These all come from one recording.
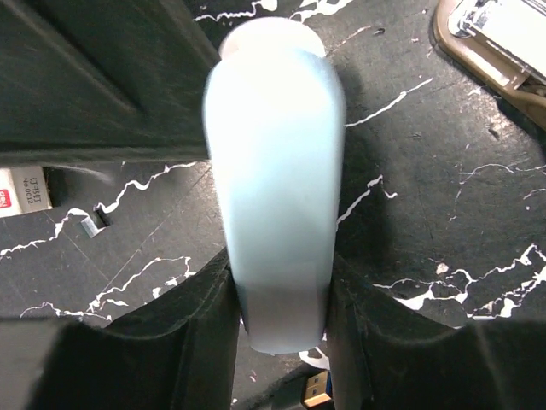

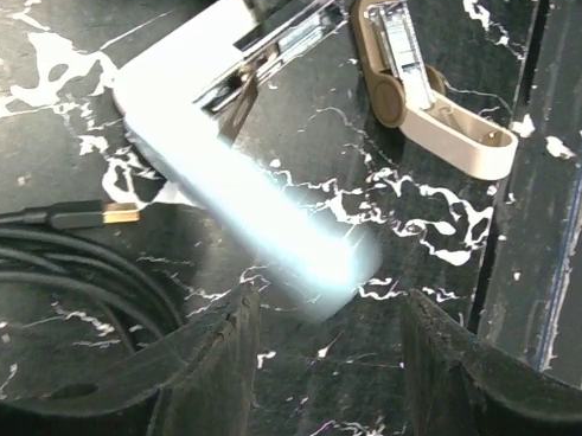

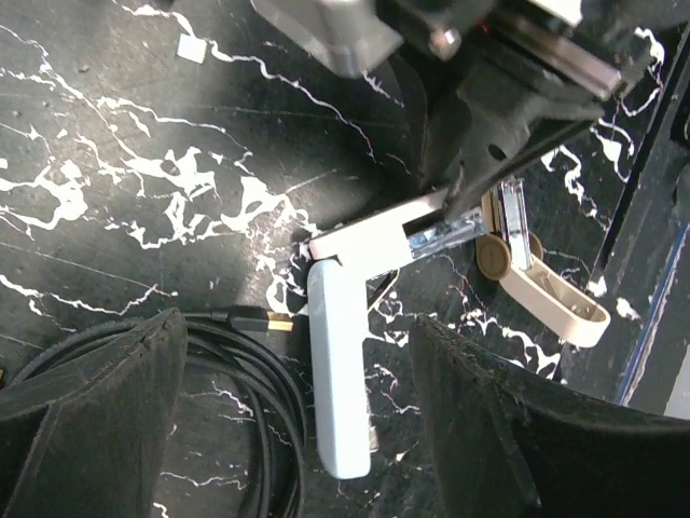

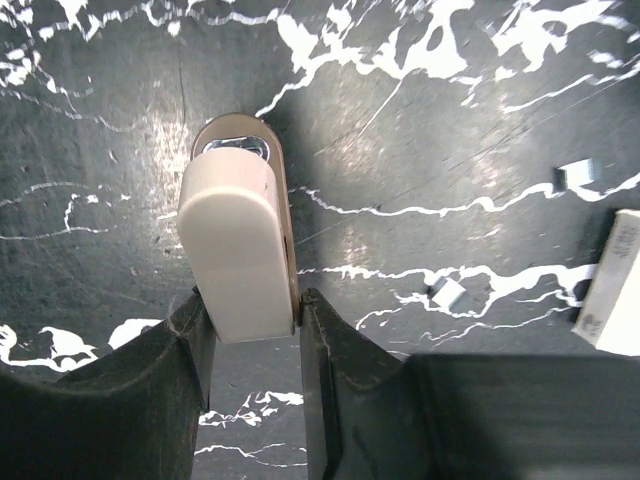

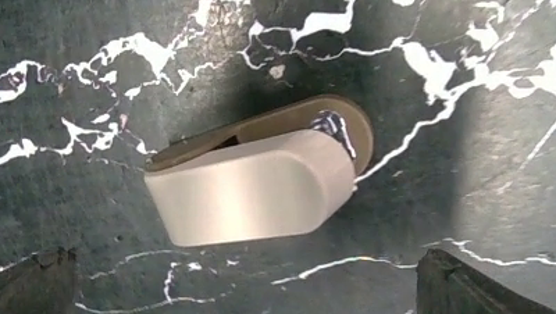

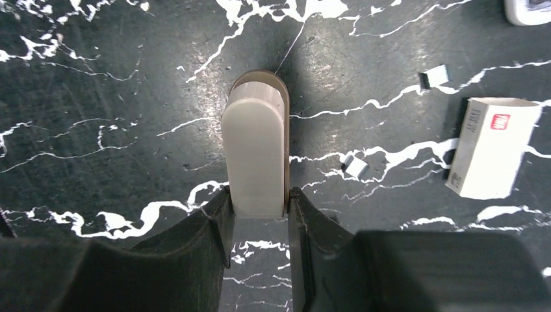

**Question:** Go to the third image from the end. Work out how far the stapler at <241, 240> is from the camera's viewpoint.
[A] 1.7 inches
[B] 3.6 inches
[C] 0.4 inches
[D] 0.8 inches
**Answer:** B

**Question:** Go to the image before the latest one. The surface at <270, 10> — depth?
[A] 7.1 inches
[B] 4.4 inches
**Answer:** A

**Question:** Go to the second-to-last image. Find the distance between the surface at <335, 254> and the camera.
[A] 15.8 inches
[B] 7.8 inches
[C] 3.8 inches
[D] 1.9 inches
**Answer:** B

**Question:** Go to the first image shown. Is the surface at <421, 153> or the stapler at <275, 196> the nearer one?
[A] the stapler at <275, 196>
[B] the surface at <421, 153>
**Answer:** A

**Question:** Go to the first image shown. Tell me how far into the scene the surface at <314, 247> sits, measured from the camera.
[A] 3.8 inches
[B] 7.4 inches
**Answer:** A

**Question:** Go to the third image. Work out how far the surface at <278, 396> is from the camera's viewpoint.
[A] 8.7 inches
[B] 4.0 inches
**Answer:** A

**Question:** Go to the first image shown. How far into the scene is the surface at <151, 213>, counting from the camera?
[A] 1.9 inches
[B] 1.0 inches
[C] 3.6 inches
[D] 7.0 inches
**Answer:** D

